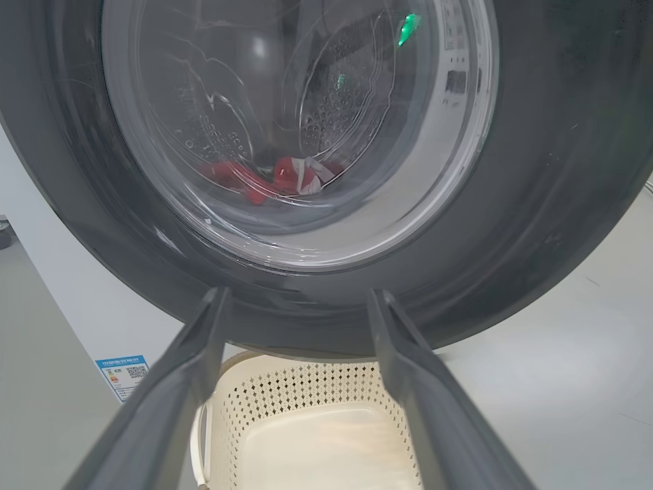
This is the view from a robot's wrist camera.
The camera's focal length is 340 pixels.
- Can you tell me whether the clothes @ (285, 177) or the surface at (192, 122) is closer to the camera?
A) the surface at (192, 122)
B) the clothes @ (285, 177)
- A
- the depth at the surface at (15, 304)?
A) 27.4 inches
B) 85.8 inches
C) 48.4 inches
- A
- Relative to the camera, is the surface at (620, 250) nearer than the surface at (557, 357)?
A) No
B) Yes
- A
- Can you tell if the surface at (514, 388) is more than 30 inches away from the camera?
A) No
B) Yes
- A
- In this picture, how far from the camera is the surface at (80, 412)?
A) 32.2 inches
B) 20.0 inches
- B
